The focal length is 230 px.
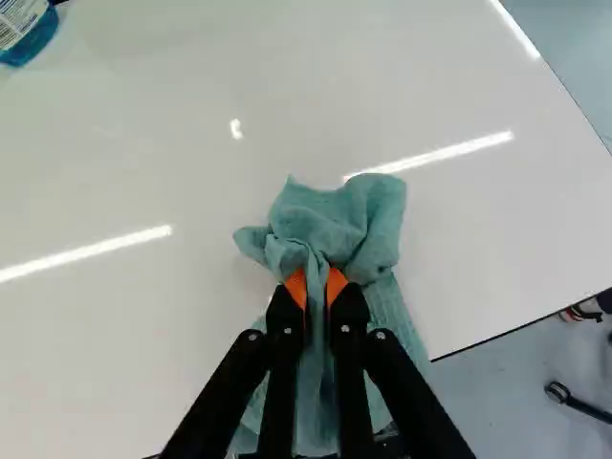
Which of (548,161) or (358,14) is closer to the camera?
(548,161)

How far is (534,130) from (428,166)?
133 millimetres

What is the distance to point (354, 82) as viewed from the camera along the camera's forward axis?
265 millimetres

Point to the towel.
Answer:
(330, 225)

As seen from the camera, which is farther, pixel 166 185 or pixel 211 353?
pixel 166 185

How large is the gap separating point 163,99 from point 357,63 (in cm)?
23.0

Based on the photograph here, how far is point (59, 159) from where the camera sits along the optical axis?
0.240 metres

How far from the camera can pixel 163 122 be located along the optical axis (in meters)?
0.251

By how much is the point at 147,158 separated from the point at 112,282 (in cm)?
13.0

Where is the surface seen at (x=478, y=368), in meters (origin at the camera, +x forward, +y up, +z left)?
(0.880, -0.511, -0.638)

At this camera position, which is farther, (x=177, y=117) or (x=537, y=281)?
(x=177, y=117)

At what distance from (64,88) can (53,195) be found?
0.486 ft

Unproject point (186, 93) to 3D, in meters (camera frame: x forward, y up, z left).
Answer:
(0.262, 0.167, 0.148)

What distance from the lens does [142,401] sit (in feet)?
0.598

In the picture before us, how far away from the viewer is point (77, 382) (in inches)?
7.26

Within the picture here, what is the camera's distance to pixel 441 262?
0.212m

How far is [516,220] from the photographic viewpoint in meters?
0.222

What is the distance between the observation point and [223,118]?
25.3 cm
